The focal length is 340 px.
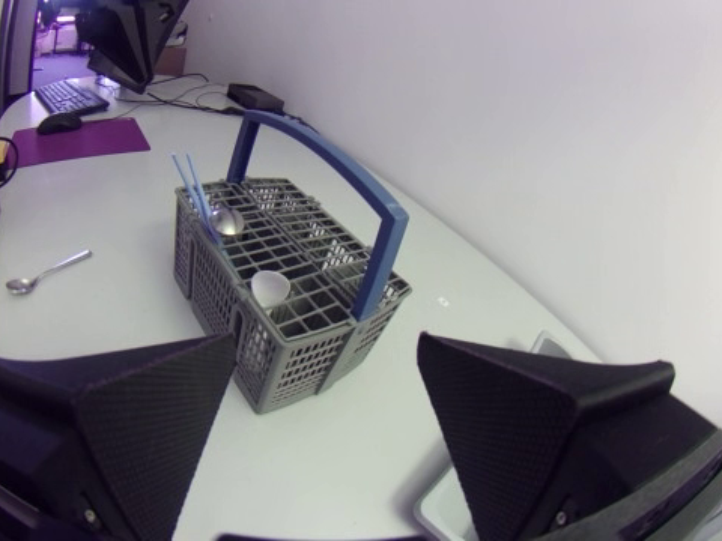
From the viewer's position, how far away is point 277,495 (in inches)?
9.15

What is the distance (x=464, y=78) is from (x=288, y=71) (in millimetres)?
701

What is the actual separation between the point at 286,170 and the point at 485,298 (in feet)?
1.625

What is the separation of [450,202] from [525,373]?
0.782 m

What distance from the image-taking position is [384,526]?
0.237m

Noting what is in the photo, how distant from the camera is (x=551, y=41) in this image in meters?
0.515

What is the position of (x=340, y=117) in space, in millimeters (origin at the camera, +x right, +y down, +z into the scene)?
(-56, -463, 966)

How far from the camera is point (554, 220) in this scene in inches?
25.02

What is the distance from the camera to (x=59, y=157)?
450 mm

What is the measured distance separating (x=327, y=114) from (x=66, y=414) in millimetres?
1100

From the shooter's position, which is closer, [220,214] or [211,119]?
[220,214]

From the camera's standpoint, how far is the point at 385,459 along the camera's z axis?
29.5 cm

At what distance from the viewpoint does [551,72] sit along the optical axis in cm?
54.4

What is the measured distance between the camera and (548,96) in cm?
56.8

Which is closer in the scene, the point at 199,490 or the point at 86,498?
the point at 86,498

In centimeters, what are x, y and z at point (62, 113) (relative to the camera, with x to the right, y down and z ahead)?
(-70.5, -37.1, 51.5)

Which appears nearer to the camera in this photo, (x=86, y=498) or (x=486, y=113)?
(x=86, y=498)
